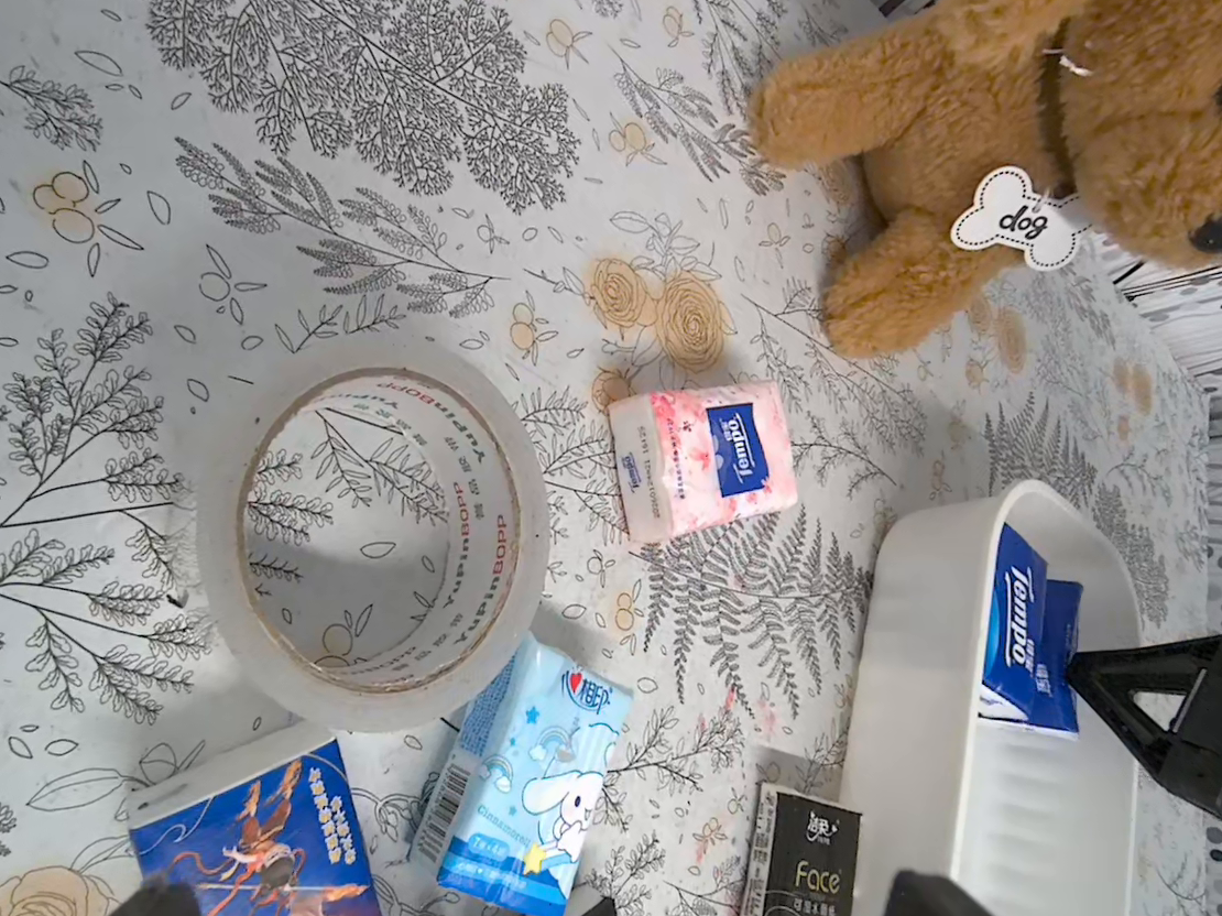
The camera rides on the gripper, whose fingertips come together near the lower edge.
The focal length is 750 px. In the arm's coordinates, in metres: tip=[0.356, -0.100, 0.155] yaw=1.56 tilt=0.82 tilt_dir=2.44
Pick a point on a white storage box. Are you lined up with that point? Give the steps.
White storage box: at (915, 695)
Spot straight below the gripper: (271, 749)
Error right in the image ≈ 0.270 m
Error up in the image ≈ -0.004 m
Image right, in the arm's axes = (cos(yaw), sin(yaw)) = (cos(1.56), sin(1.56)) = (0.011, 1.000)
Image up, in the arm's axes = (-sin(yaw), cos(yaw)) = (-1.000, 0.011)
Move = error right * image right + error up * image up = 0.270 * (0.011, 1.000) + (-0.004) * (-1.000, 0.011) = (0.007, 0.270) m
Goal = tip + move = (0.356, -0.100) + (0.007, 0.270) = (0.363, 0.170) m
Length of the move = sqrt(0.007^2 + 0.270^2) = 0.270 m
Lined up (within 0.02 m)? 0.270 >= 0.02, so no
